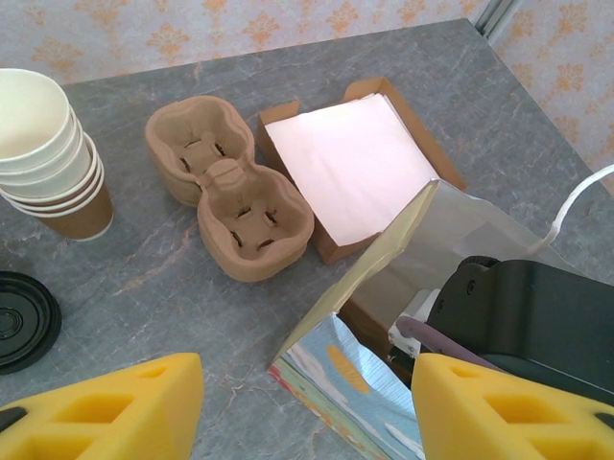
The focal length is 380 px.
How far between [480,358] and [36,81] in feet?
1.184

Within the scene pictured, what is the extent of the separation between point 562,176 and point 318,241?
44.6cm

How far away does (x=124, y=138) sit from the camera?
0.498 m

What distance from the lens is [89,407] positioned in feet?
0.230

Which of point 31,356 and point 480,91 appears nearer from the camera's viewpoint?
point 31,356

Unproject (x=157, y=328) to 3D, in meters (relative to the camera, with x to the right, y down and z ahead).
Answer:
(-0.157, 0.106, 0.407)

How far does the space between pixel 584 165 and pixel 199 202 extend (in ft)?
2.085

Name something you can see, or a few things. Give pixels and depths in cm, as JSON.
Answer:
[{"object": "empty two-cup carrier", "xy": [230, 187], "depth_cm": 39.3}, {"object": "loose black lid", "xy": [19, 321], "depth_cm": 35.3}]

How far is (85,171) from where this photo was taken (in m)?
0.342

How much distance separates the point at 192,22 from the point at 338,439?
0.562 metres

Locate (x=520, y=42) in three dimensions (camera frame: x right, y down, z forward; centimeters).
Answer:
(42.9, -37.0, 73.4)

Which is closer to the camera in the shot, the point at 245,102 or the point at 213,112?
the point at 213,112

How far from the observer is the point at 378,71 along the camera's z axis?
0.638 m

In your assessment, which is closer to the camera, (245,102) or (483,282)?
(483,282)

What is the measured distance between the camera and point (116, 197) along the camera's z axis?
1.513 ft

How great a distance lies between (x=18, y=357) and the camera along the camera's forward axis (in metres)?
0.343

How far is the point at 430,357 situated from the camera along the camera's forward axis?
8.6cm

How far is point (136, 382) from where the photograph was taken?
7.3 centimetres
